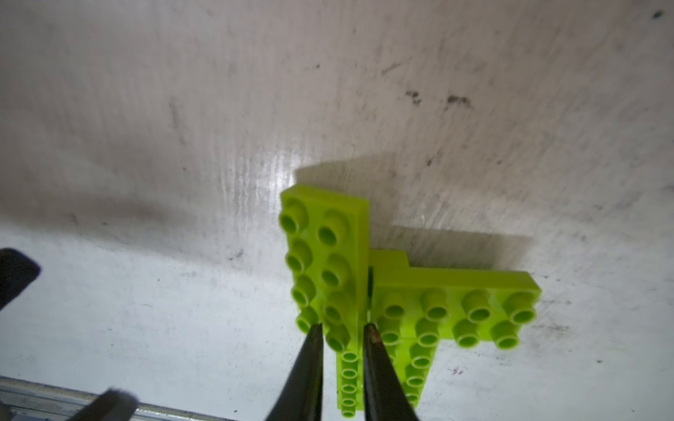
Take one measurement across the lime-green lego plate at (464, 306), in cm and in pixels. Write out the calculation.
Physical size ≈ 6.1 cm
Edge pixels: (371, 296), (533, 306)
Size in pixels = sqrt((533 - 371)^2 + (306 - 296)^2) = 162 px
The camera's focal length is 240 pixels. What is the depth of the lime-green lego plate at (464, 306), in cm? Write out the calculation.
Depth = focal length * physical size / size in pixels = 240 * 6.1 / 162 = 9.0 cm
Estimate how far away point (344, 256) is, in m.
0.083
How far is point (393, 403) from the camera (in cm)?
6.3
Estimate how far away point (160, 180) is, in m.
0.093
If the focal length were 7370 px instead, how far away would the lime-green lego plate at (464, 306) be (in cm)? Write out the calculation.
Depth = focal length * physical size / size in pixels = 7370 * 6.1 / 162 = 277.5 cm
